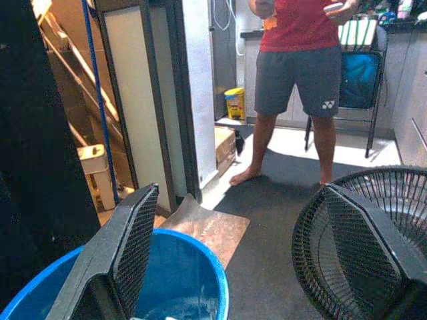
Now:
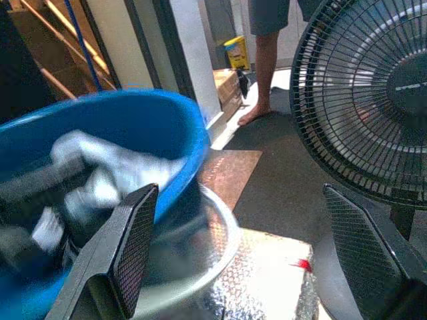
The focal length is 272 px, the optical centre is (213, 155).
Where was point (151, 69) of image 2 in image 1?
[162, 136]
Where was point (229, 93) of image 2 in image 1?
[225, 152]
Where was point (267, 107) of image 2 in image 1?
[258, 171]
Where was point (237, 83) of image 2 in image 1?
[233, 142]
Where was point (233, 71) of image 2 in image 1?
[231, 131]
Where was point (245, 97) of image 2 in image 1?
[238, 155]
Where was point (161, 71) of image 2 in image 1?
[170, 136]
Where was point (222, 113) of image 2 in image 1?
[217, 171]
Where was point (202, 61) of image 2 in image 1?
[207, 126]
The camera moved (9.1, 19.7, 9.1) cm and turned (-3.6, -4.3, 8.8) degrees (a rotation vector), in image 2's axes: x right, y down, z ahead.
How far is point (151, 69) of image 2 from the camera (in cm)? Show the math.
Same point in image 1: (162, 136)
Lens distortion: small
With the camera's turn undone = (162, 136) rotated by (3.6, 4.3, -8.8) degrees = (179, 126)
Shift in y = 126 - 69 = 57 px
Pixels from centre = 126 - 155 = -29 px
Depth = (focal length × move down - pixels from centre × move ahead) / shift = (272 × 19.7 - (-29) × 9.1) / 57 = (5358.4 - (-263.9)) / 57 = 5622.3 / 57 = 98.6 cm
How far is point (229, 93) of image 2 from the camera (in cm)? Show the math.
Same point in image 1: (225, 152)
Lens distortion: small
With the camera's turn undone = (225, 152) rotated by (3.6, 4.3, -8.8) degrees = (244, 131)
Shift in y = 131 - 93 = 38 px
Pixels from centre = 131 - 155 = -24 px
Depth = (focal length × move down - pixels from centre × move ahead) / shift = (272 × 19.7 - (-24) × 9.1) / 38 = (5358.4 - (-218.4)) / 38 = 5576.8 / 38 = 146.8 cm
